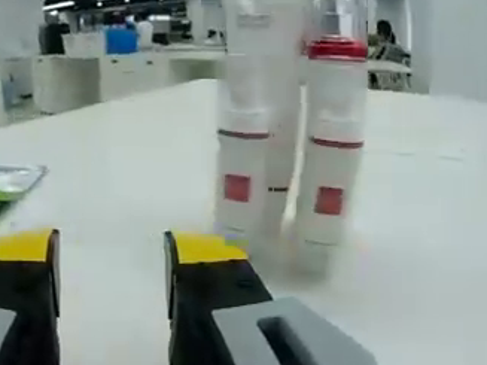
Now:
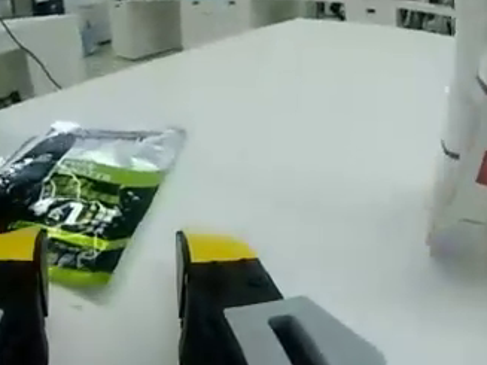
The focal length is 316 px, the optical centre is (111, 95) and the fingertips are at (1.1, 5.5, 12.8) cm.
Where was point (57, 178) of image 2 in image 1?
out of view
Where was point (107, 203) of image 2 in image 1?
out of view
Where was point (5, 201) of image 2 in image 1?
out of view
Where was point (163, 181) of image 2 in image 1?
[23, 198]
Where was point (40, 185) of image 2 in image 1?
out of view
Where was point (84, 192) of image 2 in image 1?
out of view
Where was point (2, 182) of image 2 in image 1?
out of view
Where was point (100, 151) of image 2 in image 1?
out of view
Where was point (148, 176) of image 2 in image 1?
[12, 194]
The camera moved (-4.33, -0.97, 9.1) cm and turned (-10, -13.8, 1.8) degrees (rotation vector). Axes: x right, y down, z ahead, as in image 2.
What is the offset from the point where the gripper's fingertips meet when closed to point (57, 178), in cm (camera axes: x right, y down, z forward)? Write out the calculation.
In image 1: out of view, so can't triangulate
Depth by eye ~ 20.0 cm
Right of the camera ~ -3.6 cm
Down from the camera ~ 5.4 cm
Offset = (right, down, depth) - fingertips = (-3.6, 5.4, 20.0) - (1.1, 5.5, 12.8) = (-4.7, -0.1, 7.2) cm
Would the fingertips close on that exact spot? no
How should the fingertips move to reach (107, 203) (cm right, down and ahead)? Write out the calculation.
In image 1: out of view, so can't triangulate
Depth by eye ~ 17.1 cm
Right of the camera ~ -0.2 cm
Down from the camera ~ 6.1 cm
Offset = (right, down, depth) - fingertips = (-0.2, 6.1, 17.1) - (1.1, 5.5, 12.8) = (-1.3, 0.6, 4.3) cm
Would the fingertips close on that exact spot? no
